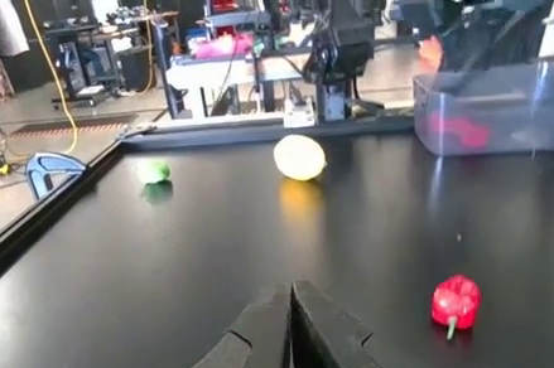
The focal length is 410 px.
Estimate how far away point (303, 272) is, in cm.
34.2
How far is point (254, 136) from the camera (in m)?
0.668
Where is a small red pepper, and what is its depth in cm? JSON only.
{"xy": [456, 298], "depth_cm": 26.2}
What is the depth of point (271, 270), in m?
0.348
